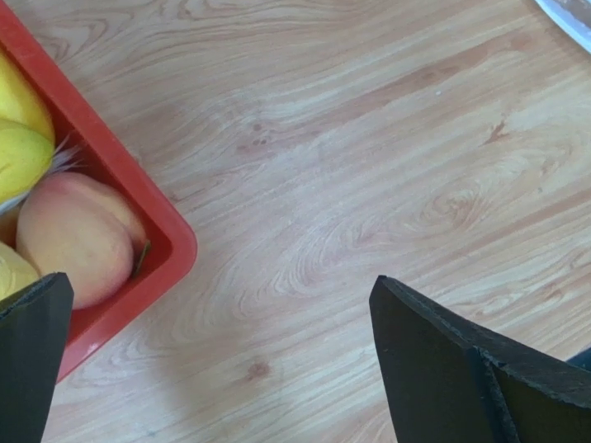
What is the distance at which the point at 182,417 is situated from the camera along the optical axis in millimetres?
379

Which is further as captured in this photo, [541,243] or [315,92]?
[541,243]

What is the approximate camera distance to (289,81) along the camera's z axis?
0.39 metres

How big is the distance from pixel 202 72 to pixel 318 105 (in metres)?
0.09

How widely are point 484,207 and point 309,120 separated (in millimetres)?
161

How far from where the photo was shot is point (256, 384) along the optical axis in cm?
39.5

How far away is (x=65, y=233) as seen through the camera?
10.85 inches

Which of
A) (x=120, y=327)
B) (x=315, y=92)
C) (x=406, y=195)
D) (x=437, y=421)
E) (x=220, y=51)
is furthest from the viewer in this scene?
(x=406, y=195)

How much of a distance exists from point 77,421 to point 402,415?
0.997ft

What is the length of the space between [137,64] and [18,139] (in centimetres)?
12.3

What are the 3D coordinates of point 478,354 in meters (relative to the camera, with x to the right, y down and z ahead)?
(0.030, 0.022, 0.095)

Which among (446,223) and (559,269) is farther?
(559,269)

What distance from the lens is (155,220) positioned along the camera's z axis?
288 millimetres

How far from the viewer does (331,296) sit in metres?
0.41

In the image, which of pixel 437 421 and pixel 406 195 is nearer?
pixel 437 421

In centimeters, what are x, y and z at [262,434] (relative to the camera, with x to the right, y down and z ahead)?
(-2.6, 15.9, 40.0)

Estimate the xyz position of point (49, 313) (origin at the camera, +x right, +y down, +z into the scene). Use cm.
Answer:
(-6.0, 2.2, 12.4)

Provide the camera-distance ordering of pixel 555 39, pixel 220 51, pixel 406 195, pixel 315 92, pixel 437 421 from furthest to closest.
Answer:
pixel 555 39
pixel 406 195
pixel 315 92
pixel 220 51
pixel 437 421

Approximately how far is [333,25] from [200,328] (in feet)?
0.79

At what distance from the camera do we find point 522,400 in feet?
0.26

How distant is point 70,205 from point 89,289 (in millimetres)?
48

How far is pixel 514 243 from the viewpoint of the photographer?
0.46 m

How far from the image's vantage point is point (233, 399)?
39.1 cm
